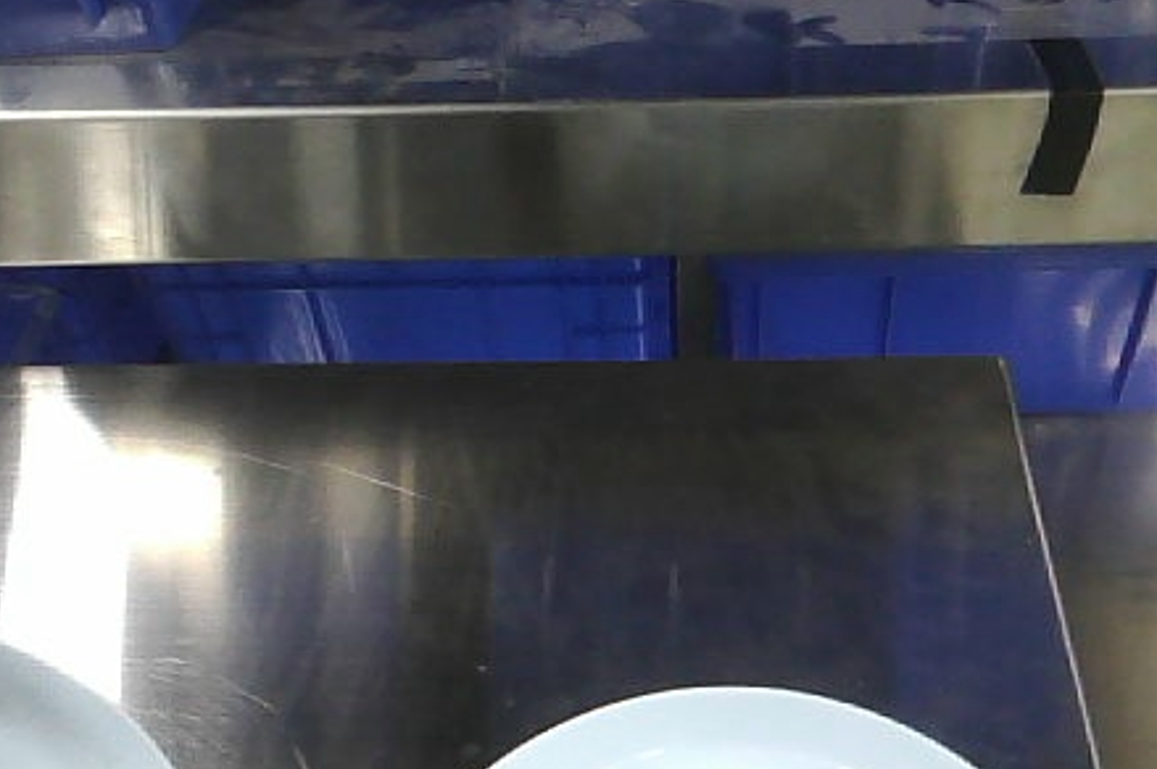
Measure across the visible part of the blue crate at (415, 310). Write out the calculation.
Real size ≈ 37.9 cm
Edge pixels: (159, 313), (671, 308)
Size in the image = √((671 − 159)² + (313 − 308)²) = 512 px
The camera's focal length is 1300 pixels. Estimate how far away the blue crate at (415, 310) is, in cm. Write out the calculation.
Distance = focal length × real size ÷ size in the image = 1300 × 37.9 ÷ 512 = 96.2 cm
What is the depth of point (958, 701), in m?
0.378
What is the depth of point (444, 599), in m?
0.414
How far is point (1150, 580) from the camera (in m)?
0.953
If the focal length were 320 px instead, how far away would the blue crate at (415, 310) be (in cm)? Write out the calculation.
Distance = focal length × real size ÷ size in the image = 320 × 37.9 ÷ 512 = 23.7 cm
